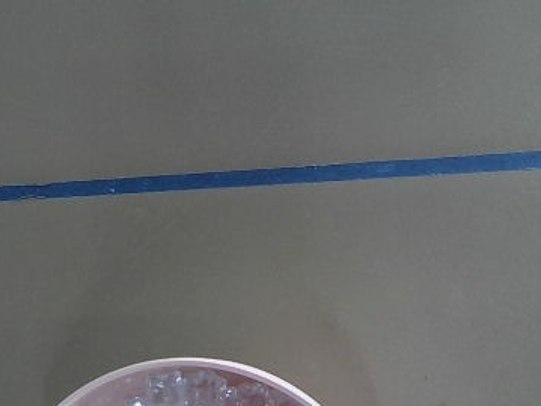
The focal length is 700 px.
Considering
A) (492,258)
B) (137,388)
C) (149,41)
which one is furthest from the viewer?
(149,41)

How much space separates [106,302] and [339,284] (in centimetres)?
14.7

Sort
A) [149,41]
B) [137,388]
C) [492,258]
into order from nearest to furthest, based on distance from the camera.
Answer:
[137,388] < [492,258] < [149,41]

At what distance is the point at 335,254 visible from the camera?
421 mm

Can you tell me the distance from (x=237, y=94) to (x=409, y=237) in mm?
135

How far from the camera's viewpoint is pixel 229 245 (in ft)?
1.406

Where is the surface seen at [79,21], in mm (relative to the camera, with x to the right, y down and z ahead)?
(-124, -117, 443)

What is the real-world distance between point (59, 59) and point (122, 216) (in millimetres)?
111

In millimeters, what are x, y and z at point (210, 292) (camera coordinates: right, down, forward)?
(-37, 55, 429)

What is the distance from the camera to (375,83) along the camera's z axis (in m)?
0.420

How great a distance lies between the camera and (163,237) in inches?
17.07

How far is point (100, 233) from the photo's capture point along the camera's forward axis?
439 mm

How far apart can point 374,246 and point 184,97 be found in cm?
14.9

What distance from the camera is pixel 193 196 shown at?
0.432m

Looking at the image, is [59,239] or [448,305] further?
[59,239]

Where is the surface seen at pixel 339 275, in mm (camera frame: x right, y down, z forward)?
(41, 43, 420)

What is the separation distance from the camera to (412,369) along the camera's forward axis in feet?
1.360

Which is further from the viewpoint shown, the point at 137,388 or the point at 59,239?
the point at 59,239

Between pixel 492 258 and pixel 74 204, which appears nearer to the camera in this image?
pixel 492 258

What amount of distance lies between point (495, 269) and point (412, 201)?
0.199ft

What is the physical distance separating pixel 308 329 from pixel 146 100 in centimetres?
17.4

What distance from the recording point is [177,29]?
0.435 metres

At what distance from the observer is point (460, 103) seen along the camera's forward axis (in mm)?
415
